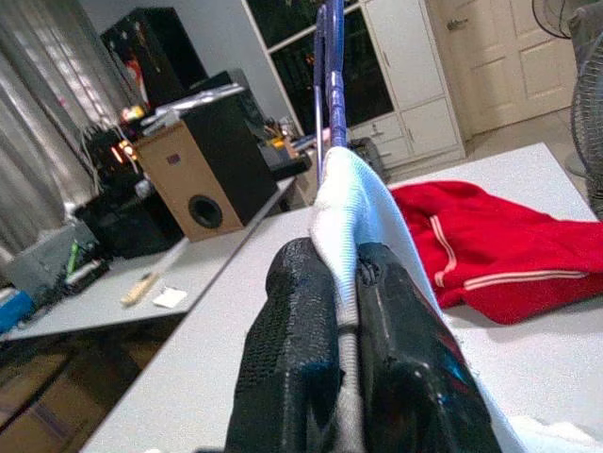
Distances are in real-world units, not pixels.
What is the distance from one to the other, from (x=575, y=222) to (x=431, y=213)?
19.1 centimetres

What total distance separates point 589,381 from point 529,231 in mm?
203

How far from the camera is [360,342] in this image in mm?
68

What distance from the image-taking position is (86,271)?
1211mm

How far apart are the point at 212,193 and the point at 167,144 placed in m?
0.171

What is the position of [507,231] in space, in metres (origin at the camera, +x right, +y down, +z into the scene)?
(0.268, 0.001, 0.493)

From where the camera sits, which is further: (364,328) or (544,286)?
(544,286)

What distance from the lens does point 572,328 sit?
383 millimetres

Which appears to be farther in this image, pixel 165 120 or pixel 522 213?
pixel 165 120

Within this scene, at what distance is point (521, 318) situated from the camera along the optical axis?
411mm

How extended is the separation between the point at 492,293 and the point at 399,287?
39.9 centimetres

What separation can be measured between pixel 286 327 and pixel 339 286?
0.016 metres

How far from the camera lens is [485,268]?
0.447 meters

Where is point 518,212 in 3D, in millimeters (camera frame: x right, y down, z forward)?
(298, -25, 520)

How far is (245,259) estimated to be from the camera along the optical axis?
0.882 metres

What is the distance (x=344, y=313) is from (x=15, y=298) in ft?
4.683

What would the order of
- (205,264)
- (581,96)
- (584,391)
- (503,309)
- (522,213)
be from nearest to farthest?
(584,391) → (503,309) → (522,213) → (581,96) → (205,264)

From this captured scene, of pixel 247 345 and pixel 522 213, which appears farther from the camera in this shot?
pixel 522 213

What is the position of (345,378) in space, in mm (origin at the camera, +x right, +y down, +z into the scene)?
(7, 26, 66)

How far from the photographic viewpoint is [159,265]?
3.570 ft

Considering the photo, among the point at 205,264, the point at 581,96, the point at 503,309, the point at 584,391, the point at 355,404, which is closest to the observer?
the point at 355,404

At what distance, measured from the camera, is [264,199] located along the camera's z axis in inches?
45.64

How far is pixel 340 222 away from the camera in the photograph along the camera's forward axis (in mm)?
83
